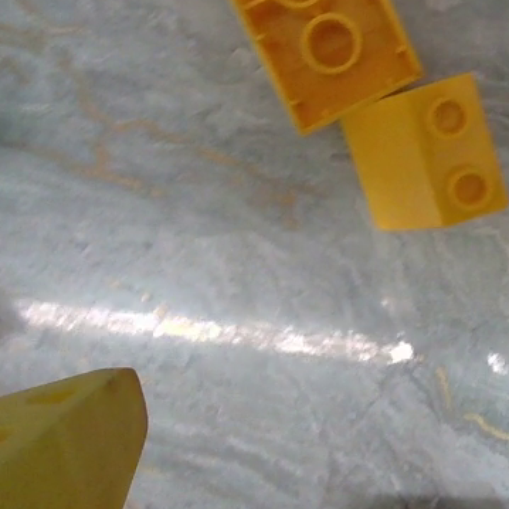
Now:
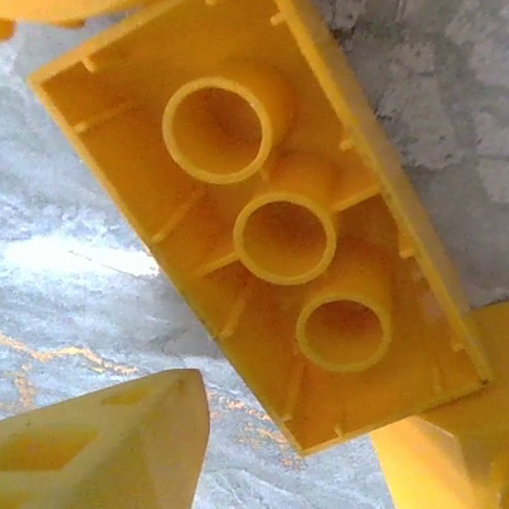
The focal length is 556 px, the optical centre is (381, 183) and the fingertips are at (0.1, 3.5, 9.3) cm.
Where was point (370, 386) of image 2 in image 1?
[348, 90]
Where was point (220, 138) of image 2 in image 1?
out of view
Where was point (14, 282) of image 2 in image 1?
[107, 67]
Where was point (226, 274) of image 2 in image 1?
[260, 10]
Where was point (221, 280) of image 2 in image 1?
[258, 14]
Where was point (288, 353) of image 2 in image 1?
[296, 65]
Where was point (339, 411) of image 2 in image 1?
[328, 102]
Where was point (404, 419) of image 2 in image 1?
[368, 106]
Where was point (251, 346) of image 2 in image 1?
[276, 55]
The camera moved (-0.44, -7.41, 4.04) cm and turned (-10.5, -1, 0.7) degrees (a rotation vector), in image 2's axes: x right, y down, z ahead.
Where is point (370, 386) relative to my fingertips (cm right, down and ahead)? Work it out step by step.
Match in image 1: (348, 90)
Lens distortion: small
With the camera's turn undone = (348, 90) rotated by (10.5, 1, -0.7) degrees = (355, -19)
Shift in y = -19 − 386 = -405 px
Pixels from centre = -19 − 183 = -202 px
Depth = (focal length × move down − pixels from centre × move ahead) / shift = (556 × (-7.41) − (-202) × 4.04) / (-405) = (-4119.96 − (-816.08)) / (-405) = -3303.88 / (-405) = 8.2 cm
Right of the camera = (x − centre x) × depth / focal length = (370 − 381) × 8.2 / 556 = -0.2 cm
Down from the camera = (y − centre y) × depth / focal length = (386 − 183) × 8.2 / 556 = 3.0 cm
From the fingertips = (right, down, depth) − fingertips = (-0.2, 3.0, 8.2) − (0.1, 3.5, 9.3) = (-0.3, -0.5, -1.1) cm
If I closed now, would that point be between the fingertips? maybe
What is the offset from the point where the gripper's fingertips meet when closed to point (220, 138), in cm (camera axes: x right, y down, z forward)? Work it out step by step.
Match in image 1: out of view, so can't triangulate
Depth ≈ 7.4 cm
Right of the camera = (x − centre x) × depth / focal length = (220 − 381) × 7.4 / 556 = -2.1 cm
Down from the camera = (y − centre y) × depth / focal length = (138 − 183) × 7.4 / 556 = -0.6 cm
From the fingertips = (right, down, depth) − fingertips = (-2.1, -0.6, 7.4) − (0.1, 3.5, 9.3) = (-2.2, -4.1, -1.9) cm
If I closed now, would that point be between the fingertips? no
